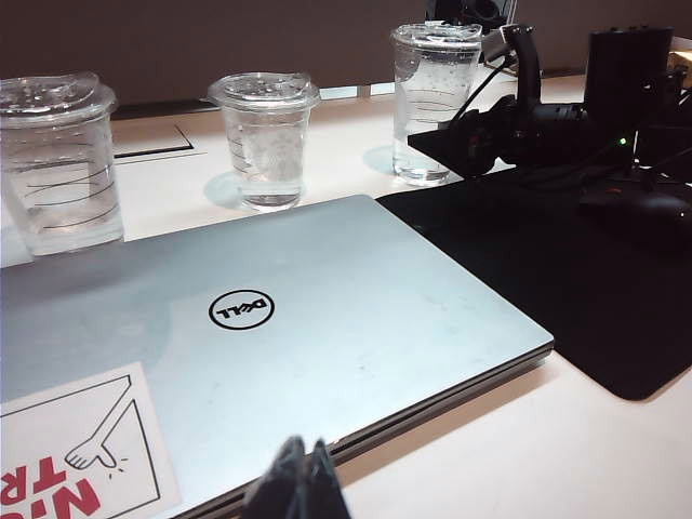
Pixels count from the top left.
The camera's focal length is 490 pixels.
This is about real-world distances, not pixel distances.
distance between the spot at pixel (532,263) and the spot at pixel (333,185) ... 225 mm
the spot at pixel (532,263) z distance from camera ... 411 mm
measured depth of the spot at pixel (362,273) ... 358 mm
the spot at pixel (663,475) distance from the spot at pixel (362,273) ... 212 mm
